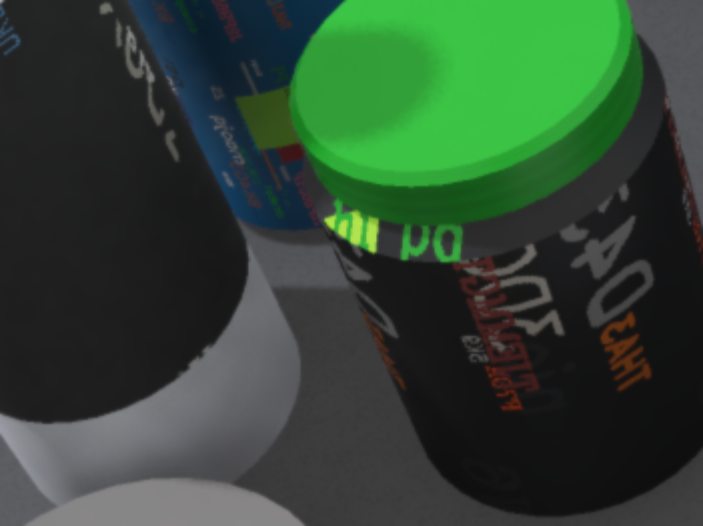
The jar at <517, 225> has a depth from the camera of 37.2 cm.
The camera is separated from point <565, 269> by 37.9 cm.
From the lens, point <163, 443> is about 45.8 cm away.
From the camera's viewpoint, the closer of point <345, 387> and point <621, 61> is point <621, 61>.
The distance between the lens and point <509, 507> is 43.6 cm.
The Euclidean distance from point <509, 507> to the jar at <517, 225> measures 8.9 cm.
A straight line from point <621, 61> to point <163, 443> would be 15.2 cm long.
